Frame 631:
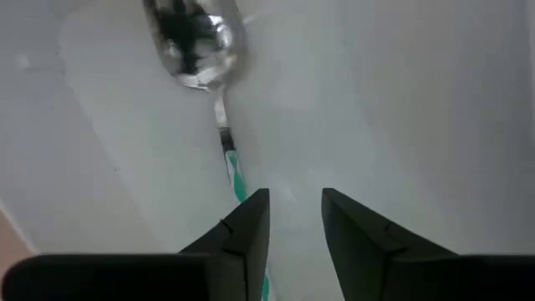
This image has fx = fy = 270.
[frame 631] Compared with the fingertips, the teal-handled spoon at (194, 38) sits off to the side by 4.1 cm left.
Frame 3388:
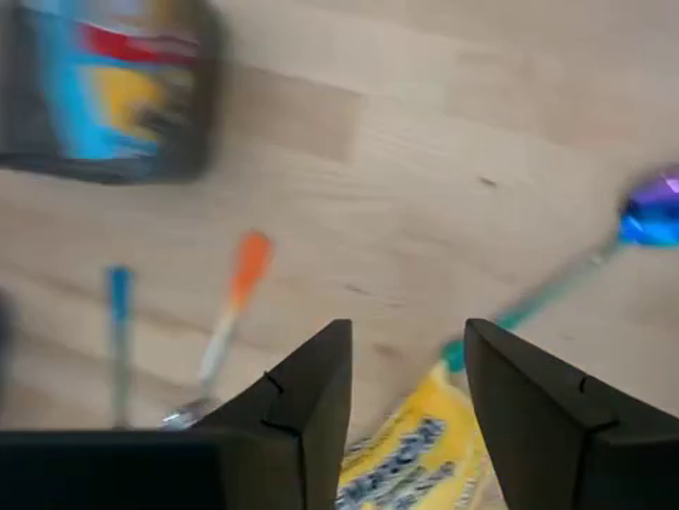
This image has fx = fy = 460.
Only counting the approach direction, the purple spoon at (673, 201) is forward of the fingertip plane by 17.2 cm.
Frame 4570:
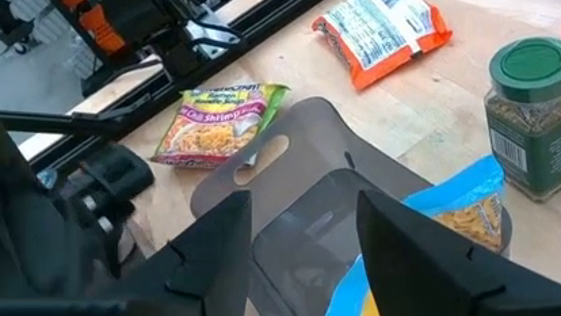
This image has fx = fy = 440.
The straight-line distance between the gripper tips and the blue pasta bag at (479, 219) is 13.2 cm.
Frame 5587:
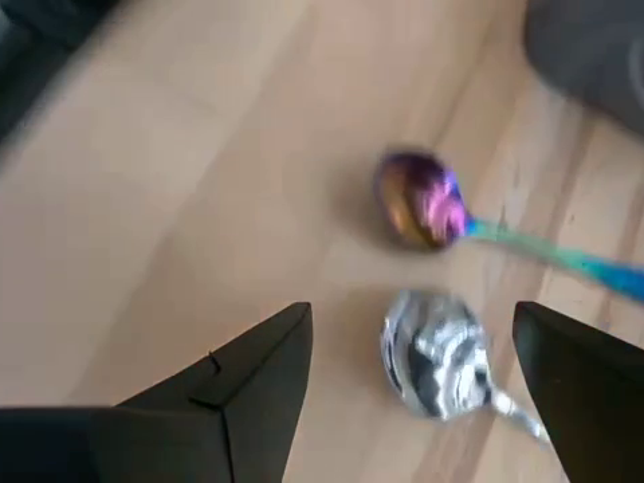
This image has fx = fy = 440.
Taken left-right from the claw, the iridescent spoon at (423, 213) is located 0.7 cm right.
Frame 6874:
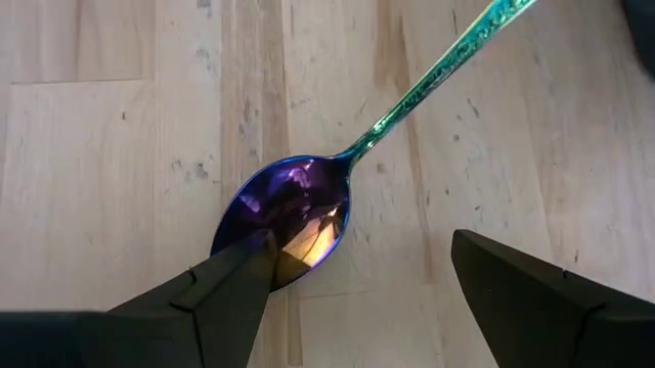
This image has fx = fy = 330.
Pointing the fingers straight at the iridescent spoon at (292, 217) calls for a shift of 2.2 cm left and 1.0 cm up.
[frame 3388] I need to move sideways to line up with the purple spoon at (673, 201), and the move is 17.6 cm right.
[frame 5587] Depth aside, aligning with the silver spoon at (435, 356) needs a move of 1.1 cm right and 2.9 cm down.
